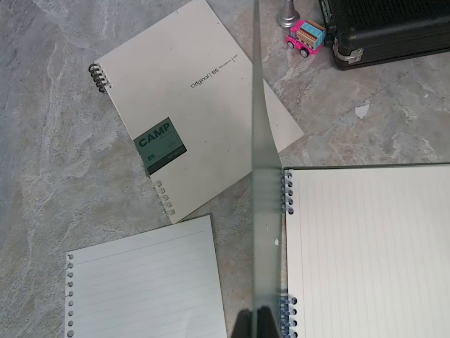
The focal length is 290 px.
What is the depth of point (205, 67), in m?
0.397
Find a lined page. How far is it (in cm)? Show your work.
Location: (145, 335)
Endpoints: (65, 311), (222, 309)
Span in the image = √((222 − 65)² + (311 − 309)²) = 157 px
Physical span ≈ 17.7 cm
Depth = focal length × physical span / span in the image = 290 × 17.7 / 157 = 32.7 cm
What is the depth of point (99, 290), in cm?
32.1
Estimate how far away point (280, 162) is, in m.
0.349
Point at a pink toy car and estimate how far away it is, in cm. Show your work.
Location: (306, 34)
Endpoints: (290, 29), (321, 46)
Span in the image = √((321 − 290)² + (46 − 29)²) = 35 px
Physical span ≈ 4.7 cm
Depth = focal length × physical span / span in the image = 290 × 4.7 / 35 = 38.9 cm
